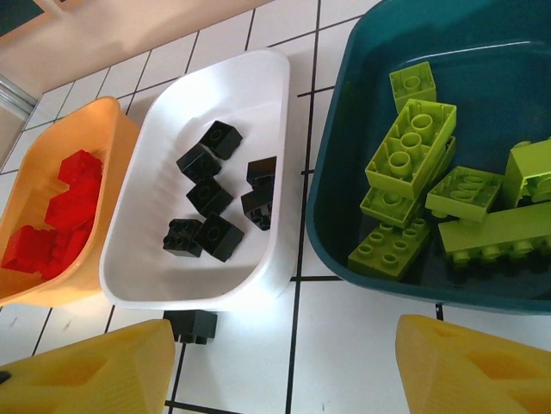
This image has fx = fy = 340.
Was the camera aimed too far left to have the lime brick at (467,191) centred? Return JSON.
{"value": "yes"}

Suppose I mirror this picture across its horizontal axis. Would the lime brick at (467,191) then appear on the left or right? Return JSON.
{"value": "right"}

